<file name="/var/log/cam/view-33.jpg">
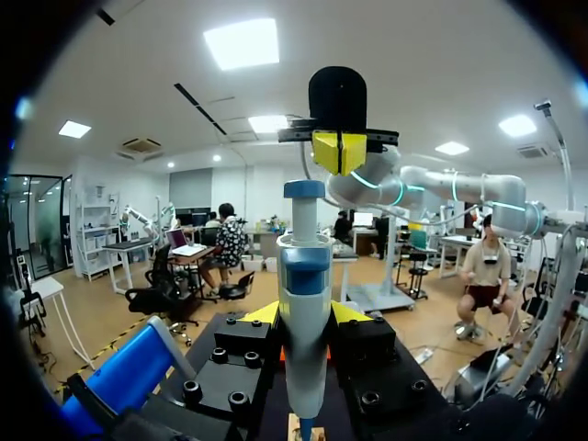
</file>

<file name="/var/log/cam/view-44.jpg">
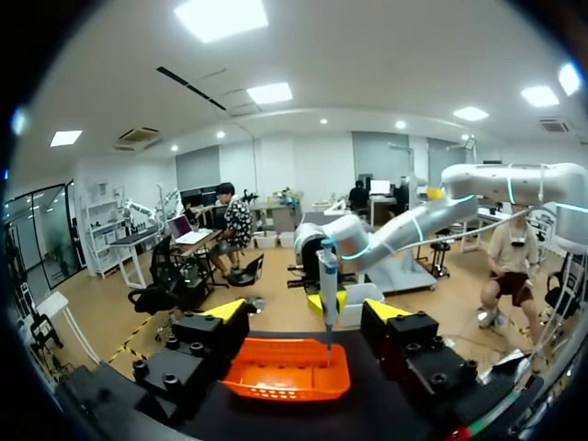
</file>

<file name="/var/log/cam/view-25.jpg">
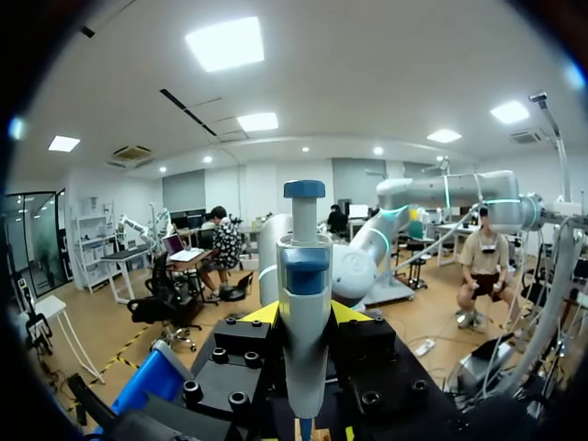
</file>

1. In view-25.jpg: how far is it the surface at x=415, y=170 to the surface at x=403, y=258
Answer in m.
3.49 metres.
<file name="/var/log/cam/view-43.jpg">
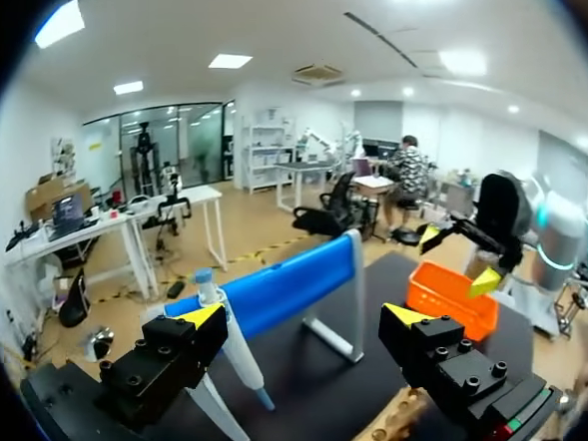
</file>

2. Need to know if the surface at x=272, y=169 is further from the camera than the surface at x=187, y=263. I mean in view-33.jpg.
Yes.
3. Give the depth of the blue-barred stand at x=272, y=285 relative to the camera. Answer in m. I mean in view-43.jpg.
0.22 metres.
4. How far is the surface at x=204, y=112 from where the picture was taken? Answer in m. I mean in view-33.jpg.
2.14 metres.
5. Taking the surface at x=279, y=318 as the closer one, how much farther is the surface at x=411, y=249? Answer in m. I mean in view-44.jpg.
0.37 metres.
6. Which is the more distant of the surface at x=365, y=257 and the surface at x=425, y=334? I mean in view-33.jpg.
The surface at x=365, y=257.
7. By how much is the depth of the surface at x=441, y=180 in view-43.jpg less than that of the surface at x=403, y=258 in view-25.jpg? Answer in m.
0.62 metres.
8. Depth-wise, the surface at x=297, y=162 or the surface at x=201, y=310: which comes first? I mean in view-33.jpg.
The surface at x=201, y=310.
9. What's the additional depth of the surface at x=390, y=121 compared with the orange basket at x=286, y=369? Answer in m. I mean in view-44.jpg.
3.08 metres.
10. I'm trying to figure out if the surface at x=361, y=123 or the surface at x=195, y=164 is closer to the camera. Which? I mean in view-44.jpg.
The surface at x=361, y=123.
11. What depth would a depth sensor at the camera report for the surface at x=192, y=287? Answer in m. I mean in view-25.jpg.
2.41 metres.
